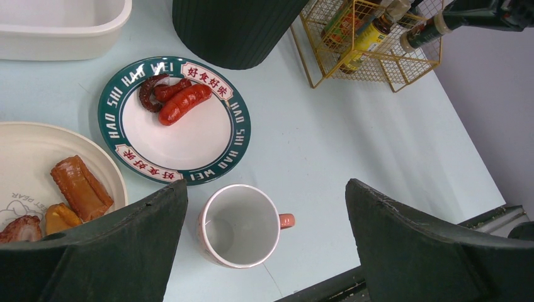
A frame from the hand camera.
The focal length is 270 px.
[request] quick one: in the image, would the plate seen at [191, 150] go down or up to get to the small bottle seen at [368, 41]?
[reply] up
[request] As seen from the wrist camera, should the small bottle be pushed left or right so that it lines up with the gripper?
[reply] left
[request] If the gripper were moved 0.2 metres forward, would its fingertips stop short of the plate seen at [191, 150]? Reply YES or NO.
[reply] NO
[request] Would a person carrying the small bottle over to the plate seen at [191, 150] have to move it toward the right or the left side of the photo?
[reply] left
